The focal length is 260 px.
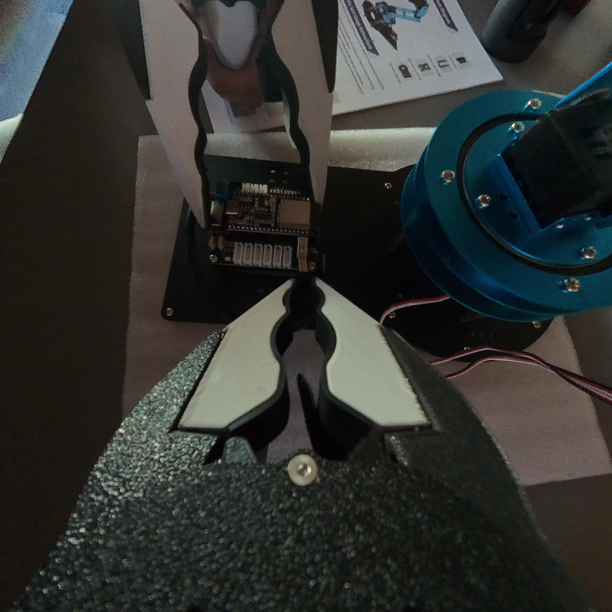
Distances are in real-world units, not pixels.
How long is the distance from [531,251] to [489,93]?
0.091 metres

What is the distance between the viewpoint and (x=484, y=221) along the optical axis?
0.386ft

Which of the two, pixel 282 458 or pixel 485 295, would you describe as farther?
pixel 282 458

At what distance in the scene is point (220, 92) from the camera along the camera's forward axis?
18.1cm

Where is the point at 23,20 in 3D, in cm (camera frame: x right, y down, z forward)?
(-127.2, -128.3, 115.6)

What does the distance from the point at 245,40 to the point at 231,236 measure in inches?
4.38

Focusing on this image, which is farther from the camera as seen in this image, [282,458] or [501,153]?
[282,458]

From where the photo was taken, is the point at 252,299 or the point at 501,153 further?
the point at 252,299

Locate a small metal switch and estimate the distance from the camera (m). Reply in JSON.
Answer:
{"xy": [302, 255], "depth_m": 0.151}

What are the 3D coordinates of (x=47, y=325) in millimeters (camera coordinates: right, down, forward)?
(-172, 13, 171)

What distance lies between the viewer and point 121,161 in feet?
0.672

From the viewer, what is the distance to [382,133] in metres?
0.222

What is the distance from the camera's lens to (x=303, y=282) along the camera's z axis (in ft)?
0.566

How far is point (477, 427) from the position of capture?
0.063 meters

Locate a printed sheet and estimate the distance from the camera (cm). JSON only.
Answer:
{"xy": [414, 49], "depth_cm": 25.7}

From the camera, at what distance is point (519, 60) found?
10.19 inches

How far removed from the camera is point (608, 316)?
0.649 feet

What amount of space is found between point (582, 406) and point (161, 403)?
25.9cm

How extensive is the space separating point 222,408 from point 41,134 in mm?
286
